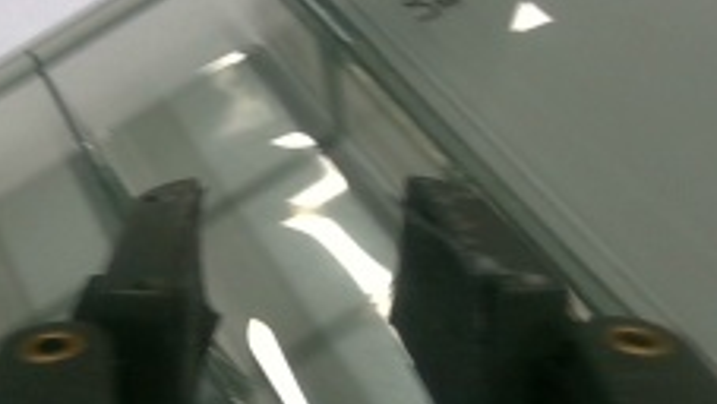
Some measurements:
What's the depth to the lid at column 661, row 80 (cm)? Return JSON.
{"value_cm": 20.1}
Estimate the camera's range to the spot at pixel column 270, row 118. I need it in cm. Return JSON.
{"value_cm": 20.5}
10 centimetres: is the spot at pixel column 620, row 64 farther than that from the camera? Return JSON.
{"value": true}
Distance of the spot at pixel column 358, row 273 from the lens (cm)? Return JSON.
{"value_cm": 17.9}
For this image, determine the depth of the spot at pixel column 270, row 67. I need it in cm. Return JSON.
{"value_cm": 21.4}
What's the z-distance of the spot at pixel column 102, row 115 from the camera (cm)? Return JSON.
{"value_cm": 20.8}
